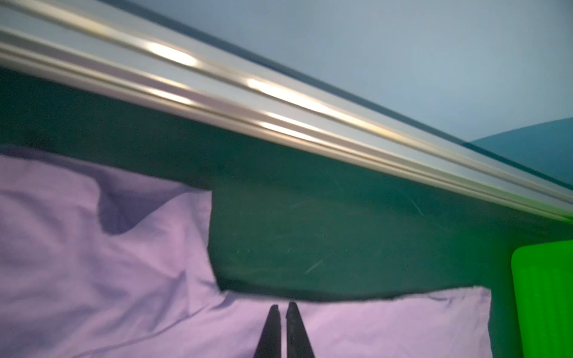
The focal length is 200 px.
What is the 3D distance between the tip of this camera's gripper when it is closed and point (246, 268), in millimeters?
100

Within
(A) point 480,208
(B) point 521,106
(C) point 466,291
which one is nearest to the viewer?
(B) point 521,106

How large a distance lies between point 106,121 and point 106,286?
4.77 inches

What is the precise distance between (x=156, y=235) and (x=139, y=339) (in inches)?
2.80

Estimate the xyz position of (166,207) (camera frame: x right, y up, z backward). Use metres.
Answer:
(-0.099, -0.019, -0.169)

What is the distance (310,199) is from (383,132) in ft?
0.308

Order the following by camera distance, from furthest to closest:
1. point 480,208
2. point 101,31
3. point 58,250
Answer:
point 480,208
point 58,250
point 101,31

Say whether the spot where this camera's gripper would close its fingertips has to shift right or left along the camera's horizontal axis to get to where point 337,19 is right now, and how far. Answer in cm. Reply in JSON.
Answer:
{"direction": "right", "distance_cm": 3.5}

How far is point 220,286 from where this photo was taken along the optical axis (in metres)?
0.175

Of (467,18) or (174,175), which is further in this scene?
(174,175)

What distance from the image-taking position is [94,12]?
0.377ft

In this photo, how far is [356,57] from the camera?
155mm

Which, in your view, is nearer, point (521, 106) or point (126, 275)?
point (126, 275)

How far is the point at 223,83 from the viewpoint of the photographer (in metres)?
0.141

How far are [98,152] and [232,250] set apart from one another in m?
0.131

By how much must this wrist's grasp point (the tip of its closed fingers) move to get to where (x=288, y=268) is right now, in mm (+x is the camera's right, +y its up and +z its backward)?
(5, -28, -105)

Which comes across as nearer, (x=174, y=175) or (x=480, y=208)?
(x=174, y=175)

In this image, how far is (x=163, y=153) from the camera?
176mm

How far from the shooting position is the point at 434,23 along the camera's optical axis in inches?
5.06

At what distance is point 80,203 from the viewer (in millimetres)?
149

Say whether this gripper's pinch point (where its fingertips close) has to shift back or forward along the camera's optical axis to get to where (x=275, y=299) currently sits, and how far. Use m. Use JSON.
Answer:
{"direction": "forward", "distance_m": 0.095}

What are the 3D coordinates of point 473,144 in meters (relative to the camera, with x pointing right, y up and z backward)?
(0.235, 0.045, -0.248)

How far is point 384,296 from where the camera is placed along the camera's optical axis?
23.4cm

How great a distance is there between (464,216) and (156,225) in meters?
0.411

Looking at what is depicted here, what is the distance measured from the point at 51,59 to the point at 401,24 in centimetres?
21.5

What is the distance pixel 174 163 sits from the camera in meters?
0.178

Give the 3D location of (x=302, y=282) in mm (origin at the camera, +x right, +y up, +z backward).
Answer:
(19, -93, -201)
